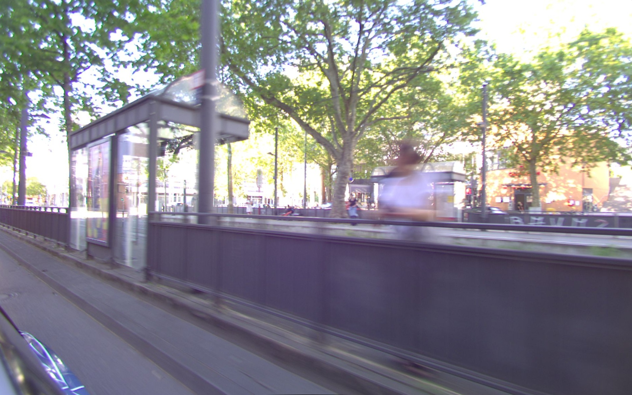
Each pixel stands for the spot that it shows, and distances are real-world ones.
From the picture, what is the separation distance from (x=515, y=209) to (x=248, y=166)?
36.4 m

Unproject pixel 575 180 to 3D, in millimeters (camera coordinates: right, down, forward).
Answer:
(35790, -2027, 44495)

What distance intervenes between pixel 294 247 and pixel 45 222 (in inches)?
269

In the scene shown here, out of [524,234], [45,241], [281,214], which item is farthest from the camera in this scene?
[524,234]

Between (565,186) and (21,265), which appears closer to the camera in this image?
(21,265)

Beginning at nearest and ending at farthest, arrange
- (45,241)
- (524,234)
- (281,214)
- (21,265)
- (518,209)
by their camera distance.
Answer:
(281,214) < (21,265) < (45,241) < (524,234) < (518,209)

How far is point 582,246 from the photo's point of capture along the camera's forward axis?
8890 millimetres

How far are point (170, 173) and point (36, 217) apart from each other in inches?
851

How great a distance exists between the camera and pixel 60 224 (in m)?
7.82

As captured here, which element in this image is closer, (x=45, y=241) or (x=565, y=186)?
(x=45, y=241)

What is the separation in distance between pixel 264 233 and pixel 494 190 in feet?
152

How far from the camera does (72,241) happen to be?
723 cm

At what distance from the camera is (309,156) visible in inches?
1568

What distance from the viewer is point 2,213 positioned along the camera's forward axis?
14521 millimetres

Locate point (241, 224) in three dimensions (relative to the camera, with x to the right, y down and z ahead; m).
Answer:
(-4.01, 1.60, 18.93)

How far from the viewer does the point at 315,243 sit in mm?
11157

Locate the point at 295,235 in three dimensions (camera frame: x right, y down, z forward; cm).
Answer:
(-66, 159, 1361)

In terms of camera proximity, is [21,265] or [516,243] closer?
[21,265]

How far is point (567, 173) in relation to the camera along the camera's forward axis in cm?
4450

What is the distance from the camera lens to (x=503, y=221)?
5.66 feet

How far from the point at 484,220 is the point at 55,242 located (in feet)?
33.2

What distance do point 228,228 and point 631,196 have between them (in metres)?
60.0

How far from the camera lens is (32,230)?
1000 cm
